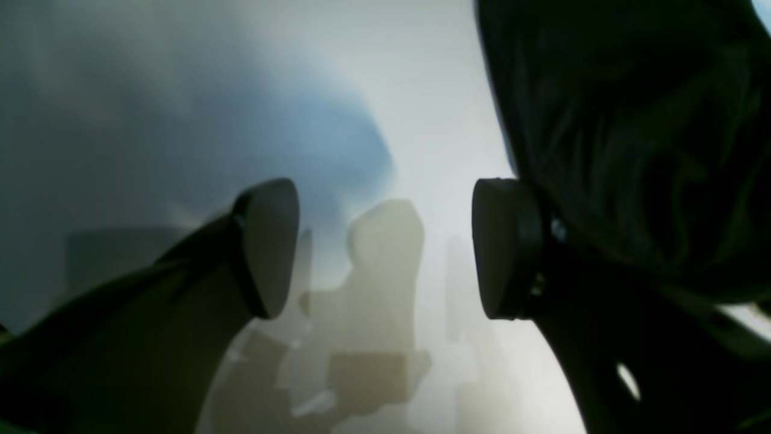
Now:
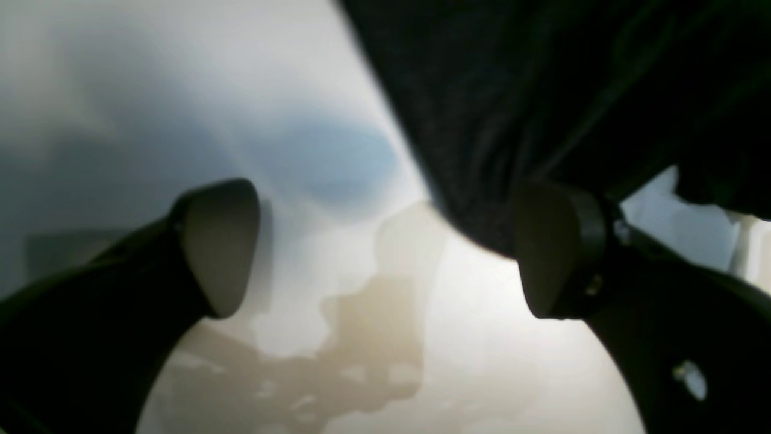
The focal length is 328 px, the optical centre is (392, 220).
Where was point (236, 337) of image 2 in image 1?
[417, 414]
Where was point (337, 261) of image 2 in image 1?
[517, 377]
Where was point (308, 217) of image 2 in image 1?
[507, 331]
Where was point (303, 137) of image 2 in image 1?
hidden
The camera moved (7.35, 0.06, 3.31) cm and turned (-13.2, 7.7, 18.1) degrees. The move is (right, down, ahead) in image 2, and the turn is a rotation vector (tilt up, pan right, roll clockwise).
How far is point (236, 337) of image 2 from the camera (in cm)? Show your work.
Same point in image 1: (417, 414)
Lens distortion: small
Corrected for the turn = (417, 414) rotated by (13.2, -7.7, -18.1) degrees = (415, 314)
Shift in x = 415 - 236 = 179 px
Pixels from centre = 415 - 392 = 23 px
Depth = (focal length * move right - pixels from centre * move ahead) / shift = (328 * 7.35 - 23 * 3.31) / 179 = (2410.8 - 76.13) / 179 = 2334.67 / 179 = 13.0 cm
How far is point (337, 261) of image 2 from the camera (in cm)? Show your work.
Same point in image 1: (517, 377)
Lens distortion: small
Corrected for the turn = (517, 377) rotated by (13.2, -7.7, -18.1) degrees = (489, 254)
Shift in x = 489 - 337 = 152 px
Pixels from centre = 489 - 392 = 97 px
Depth = (focal length * move right - pixels from centre * move ahead) / shift = (328 * 7.35 - 97 * 3.31) / 152 = (2410.8 - 321.07) / 152 = 2089.73 / 152 = 13.7 cm
